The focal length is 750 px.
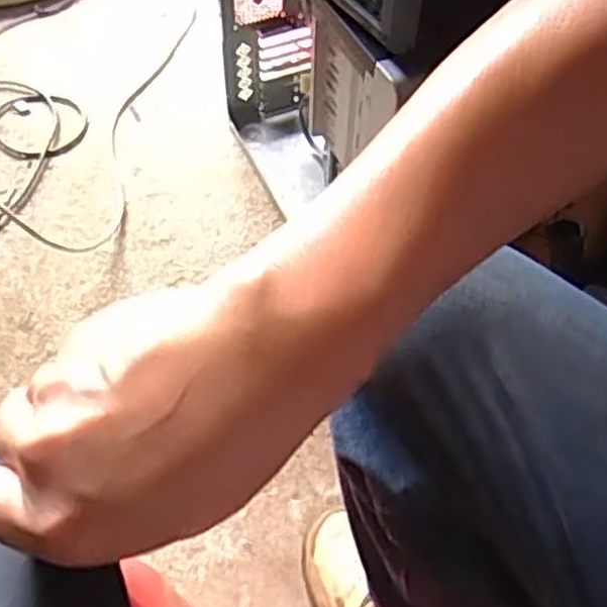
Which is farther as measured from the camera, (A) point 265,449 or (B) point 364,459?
(B) point 364,459

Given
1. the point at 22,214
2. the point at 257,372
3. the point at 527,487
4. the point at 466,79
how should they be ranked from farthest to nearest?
the point at 22,214, the point at 527,487, the point at 466,79, the point at 257,372

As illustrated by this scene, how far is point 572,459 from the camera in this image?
0.364 meters

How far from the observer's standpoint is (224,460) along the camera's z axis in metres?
0.258

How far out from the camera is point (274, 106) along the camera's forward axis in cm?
109.6

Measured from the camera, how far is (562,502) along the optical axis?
1.186 ft

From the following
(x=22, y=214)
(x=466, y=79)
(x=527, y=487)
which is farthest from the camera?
(x=22, y=214)

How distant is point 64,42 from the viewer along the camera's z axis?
1.120 metres

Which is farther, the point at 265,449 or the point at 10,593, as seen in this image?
the point at 10,593

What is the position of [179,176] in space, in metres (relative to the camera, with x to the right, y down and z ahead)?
(-0.171, -0.177, 1.029)

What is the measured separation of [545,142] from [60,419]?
194 mm

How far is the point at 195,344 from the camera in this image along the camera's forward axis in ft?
0.831

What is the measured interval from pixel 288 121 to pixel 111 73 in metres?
0.282

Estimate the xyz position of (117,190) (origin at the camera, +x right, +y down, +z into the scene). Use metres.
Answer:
(-0.249, -0.153, 1.008)

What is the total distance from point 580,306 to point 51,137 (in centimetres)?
84.9

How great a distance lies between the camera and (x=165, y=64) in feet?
3.743

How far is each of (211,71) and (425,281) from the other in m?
0.925

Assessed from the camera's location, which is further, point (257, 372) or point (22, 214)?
point (22, 214)

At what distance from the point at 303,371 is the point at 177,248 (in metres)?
0.755

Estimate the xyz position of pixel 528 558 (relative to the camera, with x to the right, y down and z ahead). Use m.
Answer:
(0.105, 0.114, 0.376)

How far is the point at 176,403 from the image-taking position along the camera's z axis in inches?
9.86

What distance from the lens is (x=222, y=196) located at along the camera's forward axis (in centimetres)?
102.4

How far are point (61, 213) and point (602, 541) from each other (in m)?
0.803
